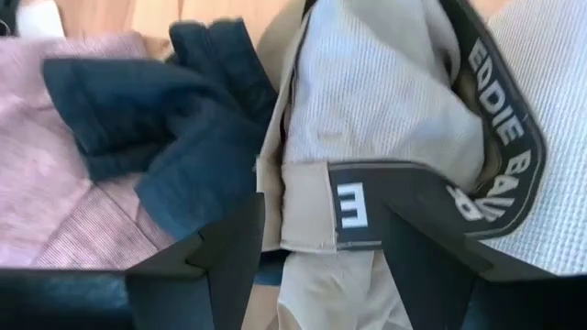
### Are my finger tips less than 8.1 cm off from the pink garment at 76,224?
Nope.

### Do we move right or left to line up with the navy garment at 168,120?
Left.

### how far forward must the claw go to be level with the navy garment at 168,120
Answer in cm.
11.6 cm.

